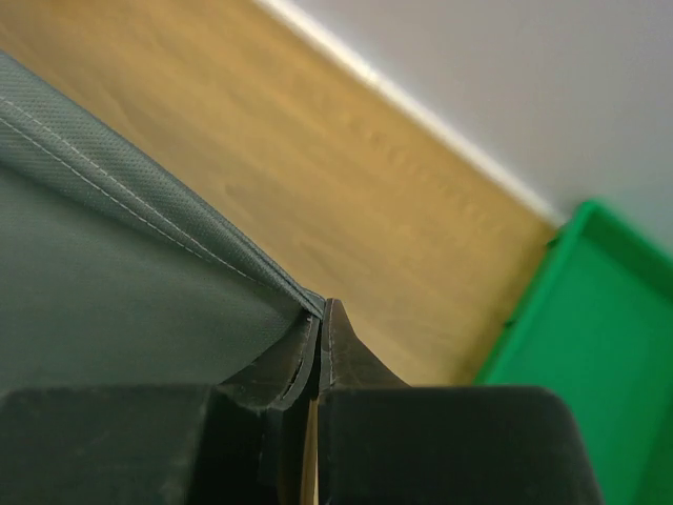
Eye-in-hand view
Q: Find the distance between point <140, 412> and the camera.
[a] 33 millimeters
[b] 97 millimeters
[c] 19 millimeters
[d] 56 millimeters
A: a
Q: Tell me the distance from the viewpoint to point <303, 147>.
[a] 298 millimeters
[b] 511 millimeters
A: b
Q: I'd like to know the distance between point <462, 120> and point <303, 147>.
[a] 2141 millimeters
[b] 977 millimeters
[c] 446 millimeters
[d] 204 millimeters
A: d
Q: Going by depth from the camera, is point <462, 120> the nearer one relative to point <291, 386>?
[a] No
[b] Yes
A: a
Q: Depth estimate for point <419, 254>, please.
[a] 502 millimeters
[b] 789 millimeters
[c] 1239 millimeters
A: a
